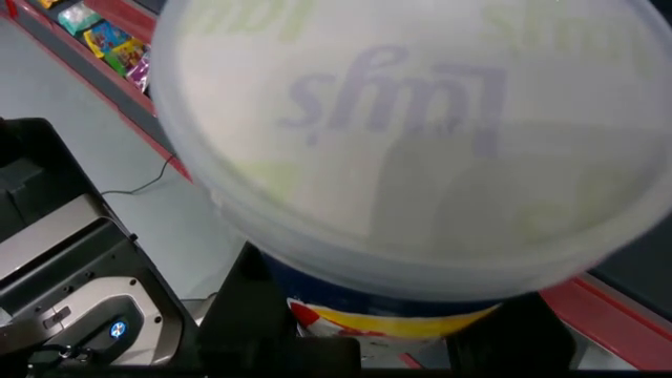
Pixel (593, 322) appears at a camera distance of 0.22 m.
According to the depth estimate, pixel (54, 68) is 1.77 m from the camera.
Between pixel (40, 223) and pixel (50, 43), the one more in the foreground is pixel (40, 223).
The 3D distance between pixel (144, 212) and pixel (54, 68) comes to 1.06 m.
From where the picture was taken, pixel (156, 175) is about 1.43 m away.
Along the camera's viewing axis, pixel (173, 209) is 1.36 m out.
